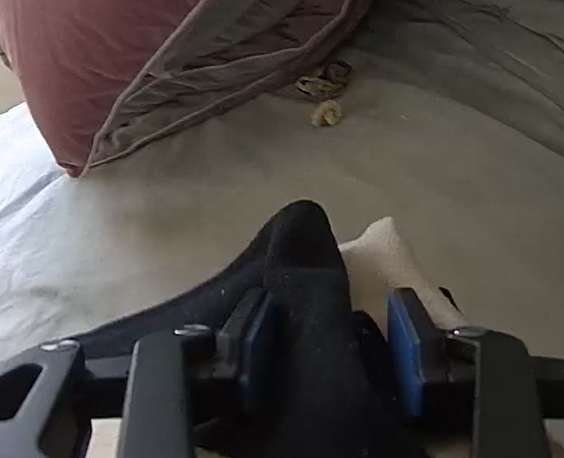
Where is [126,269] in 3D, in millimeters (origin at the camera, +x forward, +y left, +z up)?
(462, 119, -33)

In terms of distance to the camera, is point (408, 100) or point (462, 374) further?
point (408, 100)

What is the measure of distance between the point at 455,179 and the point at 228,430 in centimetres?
31.0

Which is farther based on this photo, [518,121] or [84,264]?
[84,264]

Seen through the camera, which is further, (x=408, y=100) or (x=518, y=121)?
(x=408, y=100)

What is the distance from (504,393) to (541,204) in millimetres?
273

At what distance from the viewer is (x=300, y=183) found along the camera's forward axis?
1.536ft

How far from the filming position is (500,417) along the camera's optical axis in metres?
0.072

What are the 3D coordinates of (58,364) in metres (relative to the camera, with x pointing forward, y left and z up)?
(0.088, 0.034, -0.021)

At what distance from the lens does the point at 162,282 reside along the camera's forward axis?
428 mm

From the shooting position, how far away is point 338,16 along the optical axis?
673 mm

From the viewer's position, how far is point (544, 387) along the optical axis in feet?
0.275

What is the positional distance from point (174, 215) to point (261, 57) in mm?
266

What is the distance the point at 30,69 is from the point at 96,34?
4.32 inches

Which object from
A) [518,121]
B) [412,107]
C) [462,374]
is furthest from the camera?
[412,107]

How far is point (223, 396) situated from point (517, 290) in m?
0.224

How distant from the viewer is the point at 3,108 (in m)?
2.301

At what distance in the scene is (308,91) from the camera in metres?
0.634

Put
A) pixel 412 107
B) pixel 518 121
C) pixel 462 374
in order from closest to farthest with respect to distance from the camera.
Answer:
pixel 462 374
pixel 518 121
pixel 412 107

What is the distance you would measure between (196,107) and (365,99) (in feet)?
0.803

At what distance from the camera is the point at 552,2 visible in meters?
0.416

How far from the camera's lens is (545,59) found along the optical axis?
1.397 feet

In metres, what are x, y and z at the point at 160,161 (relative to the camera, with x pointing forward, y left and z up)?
(0.637, 0.129, 0.069)
